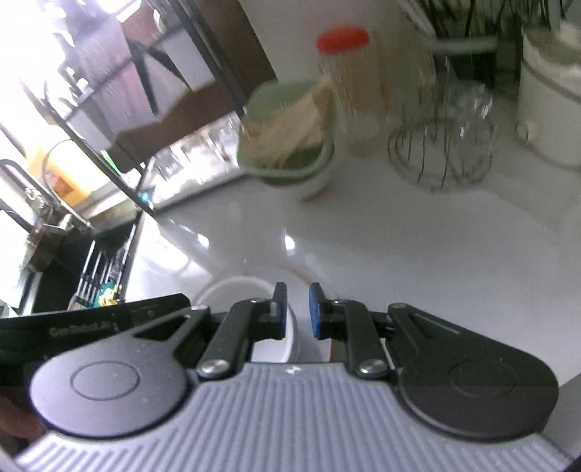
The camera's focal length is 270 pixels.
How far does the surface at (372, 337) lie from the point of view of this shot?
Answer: Roughly 6.7 cm.
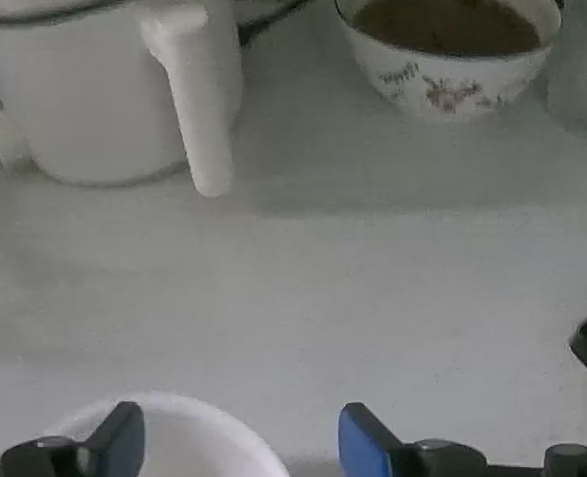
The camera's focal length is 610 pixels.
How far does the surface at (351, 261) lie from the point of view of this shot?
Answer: Roughly 33.7 cm.
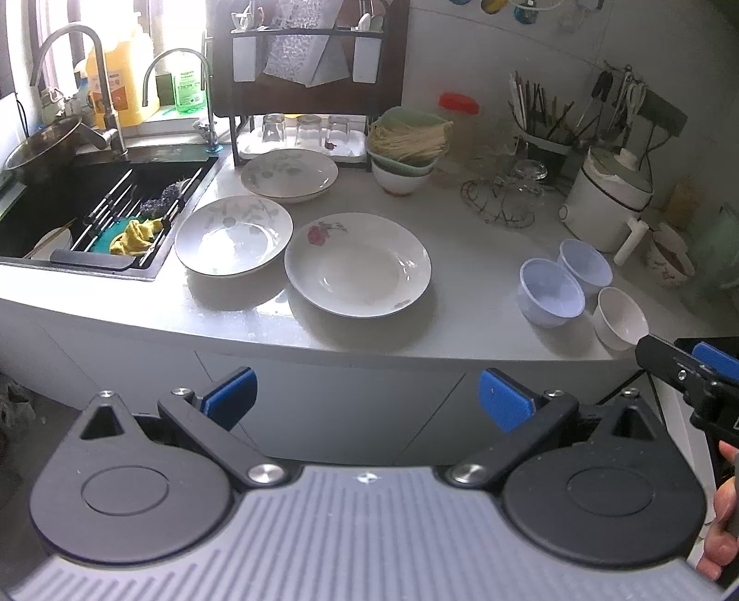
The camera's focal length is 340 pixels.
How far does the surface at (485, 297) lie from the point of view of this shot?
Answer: Roughly 50.9 cm.
